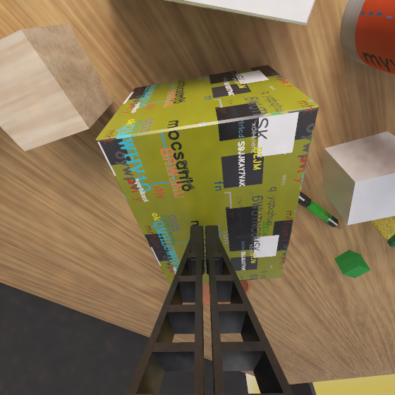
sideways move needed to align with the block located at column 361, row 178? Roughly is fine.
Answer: Right 10 cm
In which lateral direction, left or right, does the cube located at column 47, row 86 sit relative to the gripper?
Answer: Left
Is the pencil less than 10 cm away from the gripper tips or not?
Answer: No
